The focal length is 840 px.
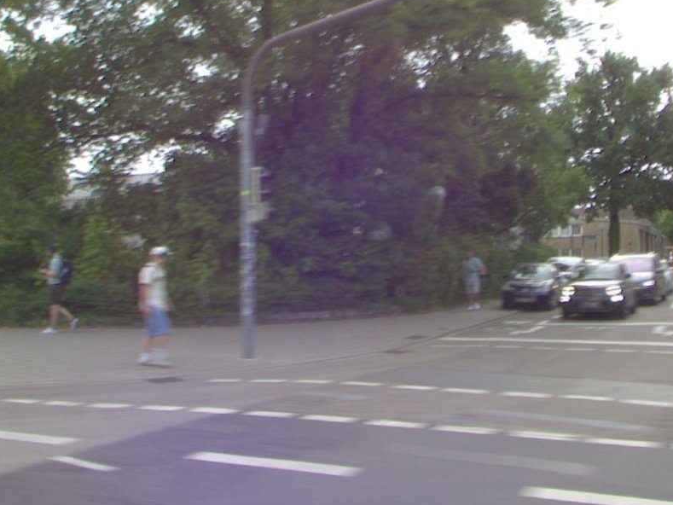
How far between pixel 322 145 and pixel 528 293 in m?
8.30

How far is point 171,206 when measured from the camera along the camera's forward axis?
2239 cm

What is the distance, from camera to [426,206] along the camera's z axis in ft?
76.7

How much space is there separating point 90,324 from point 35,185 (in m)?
6.92

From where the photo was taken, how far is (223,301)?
19.9 metres

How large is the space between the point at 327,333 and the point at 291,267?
2960 millimetres

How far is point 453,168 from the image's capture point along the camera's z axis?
3020 cm

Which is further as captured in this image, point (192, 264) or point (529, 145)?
point (529, 145)

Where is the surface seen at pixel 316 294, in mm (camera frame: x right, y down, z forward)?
(-510, 1039, 21542)

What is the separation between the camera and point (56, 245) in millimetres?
19695

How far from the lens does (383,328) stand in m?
20.1

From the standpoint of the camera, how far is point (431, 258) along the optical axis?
25.1m

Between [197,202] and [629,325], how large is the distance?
442 inches

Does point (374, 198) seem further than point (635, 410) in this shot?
Yes

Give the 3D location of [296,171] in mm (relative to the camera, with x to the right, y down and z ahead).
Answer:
(-1126, -2152, 23388)

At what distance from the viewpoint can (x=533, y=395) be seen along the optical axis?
9.96 metres

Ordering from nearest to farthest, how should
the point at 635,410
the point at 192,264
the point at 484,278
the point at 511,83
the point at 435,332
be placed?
the point at 635,410 < the point at 435,332 < the point at 192,264 < the point at 511,83 < the point at 484,278

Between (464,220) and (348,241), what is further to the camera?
(464,220)

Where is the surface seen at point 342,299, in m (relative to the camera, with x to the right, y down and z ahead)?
(0.16, 1.21, 22.19)

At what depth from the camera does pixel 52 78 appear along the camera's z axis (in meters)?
26.5

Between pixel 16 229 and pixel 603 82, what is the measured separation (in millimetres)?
63767

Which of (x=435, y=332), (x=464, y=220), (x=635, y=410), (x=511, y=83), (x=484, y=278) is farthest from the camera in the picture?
(x=464, y=220)

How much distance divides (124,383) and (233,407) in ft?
10.7
